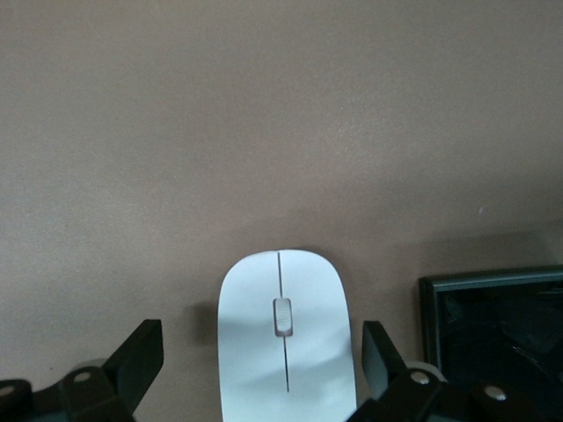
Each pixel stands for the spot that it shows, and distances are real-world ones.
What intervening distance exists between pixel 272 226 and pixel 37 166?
0.114m

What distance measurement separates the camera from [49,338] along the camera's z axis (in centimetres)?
16.0

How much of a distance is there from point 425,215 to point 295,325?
80mm

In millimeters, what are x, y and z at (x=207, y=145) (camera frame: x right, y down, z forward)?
(-36, -33, 160)

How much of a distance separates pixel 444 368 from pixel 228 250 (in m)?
0.111

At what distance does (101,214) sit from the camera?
16.0cm

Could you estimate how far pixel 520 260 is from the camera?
162mm

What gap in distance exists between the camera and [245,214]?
0.526 feet

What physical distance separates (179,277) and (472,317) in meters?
0.134

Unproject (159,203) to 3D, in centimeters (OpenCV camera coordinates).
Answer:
(-5.9, -0.5, 16.0)

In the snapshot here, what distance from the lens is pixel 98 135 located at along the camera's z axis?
6.29 inches

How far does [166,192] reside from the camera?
0.160 m

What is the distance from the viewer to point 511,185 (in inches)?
6.37

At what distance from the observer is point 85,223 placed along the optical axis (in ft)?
0.524
